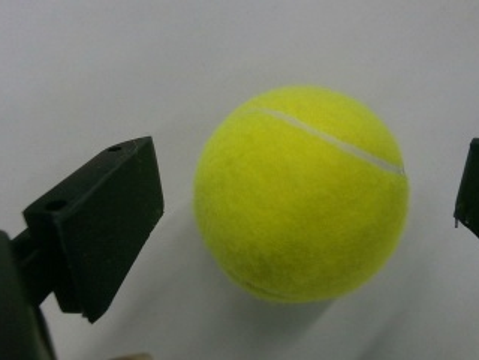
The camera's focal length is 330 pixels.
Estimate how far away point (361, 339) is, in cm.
12.8
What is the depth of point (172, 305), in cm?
12.1
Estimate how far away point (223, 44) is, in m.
0.144
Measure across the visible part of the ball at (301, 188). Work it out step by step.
Actual size ≈ 5.6 cm
Opposite edges: (301, 87), (301, 302)
Size in the image = 302 − 87 = 215 px
